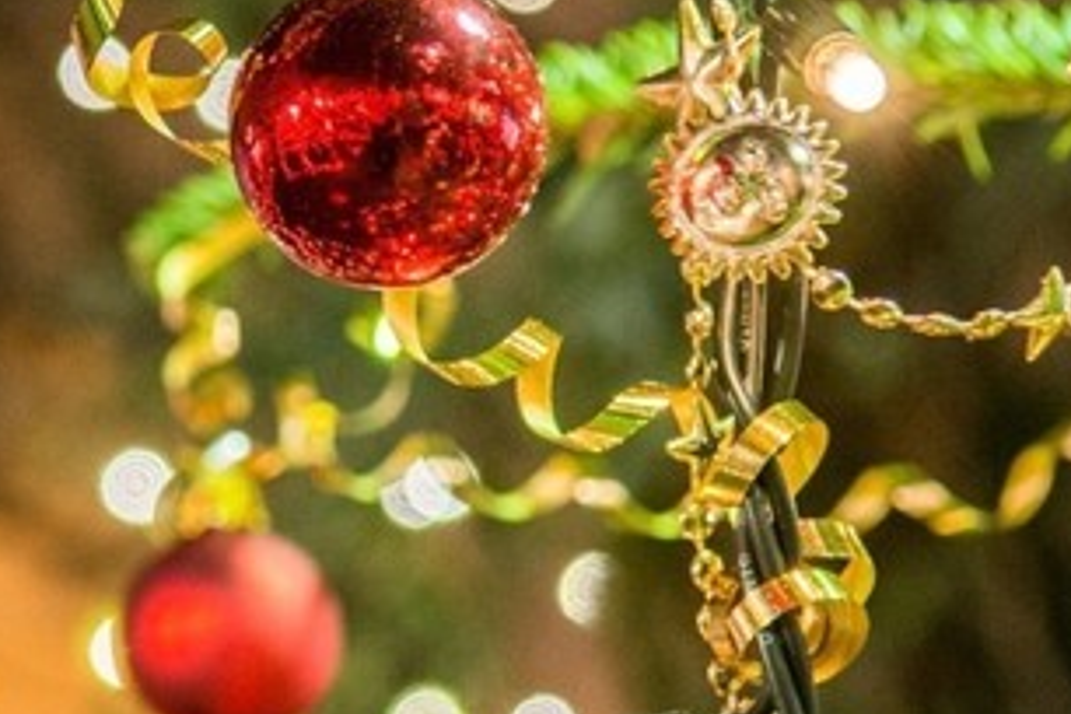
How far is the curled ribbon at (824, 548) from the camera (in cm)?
55.5
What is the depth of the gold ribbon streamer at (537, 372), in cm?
58.5
